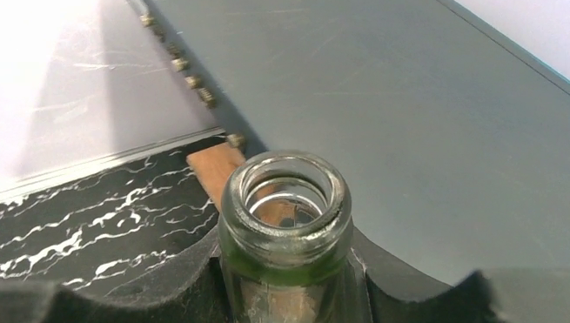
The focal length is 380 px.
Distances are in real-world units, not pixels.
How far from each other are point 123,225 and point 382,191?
39.8cm

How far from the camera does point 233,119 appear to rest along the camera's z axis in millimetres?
264

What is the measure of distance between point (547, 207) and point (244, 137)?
8.03 inches

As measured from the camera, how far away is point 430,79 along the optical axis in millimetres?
305

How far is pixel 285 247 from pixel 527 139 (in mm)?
264

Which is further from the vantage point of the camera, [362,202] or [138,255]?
[138,255]

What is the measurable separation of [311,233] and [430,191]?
0.551 feet

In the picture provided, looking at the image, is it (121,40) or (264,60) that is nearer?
(264,60)

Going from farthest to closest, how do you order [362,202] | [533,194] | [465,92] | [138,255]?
[138,255]
[465,92]
[533,194]
[362,202]

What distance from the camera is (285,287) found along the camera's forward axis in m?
0.095

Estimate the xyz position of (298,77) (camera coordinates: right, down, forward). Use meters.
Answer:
(0.010, -0.062, 0.282)

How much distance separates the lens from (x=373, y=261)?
0.090m

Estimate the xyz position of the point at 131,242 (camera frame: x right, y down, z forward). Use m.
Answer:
(-0.201, 0.106, 0.493)

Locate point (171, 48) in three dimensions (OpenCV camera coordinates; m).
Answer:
(-0.093, -0.093, 0.314)

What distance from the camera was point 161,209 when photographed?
534 millimetres

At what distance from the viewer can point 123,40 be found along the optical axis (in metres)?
0.496

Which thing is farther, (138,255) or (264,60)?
(138,255)

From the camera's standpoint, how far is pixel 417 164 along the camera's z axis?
24.5cm

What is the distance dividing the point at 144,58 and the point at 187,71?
26.7cm

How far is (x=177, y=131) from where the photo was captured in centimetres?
67.1

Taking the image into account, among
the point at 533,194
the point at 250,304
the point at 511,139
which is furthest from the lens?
the point at 511,139

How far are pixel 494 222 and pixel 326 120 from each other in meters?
0.123

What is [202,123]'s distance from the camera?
0.688 meters
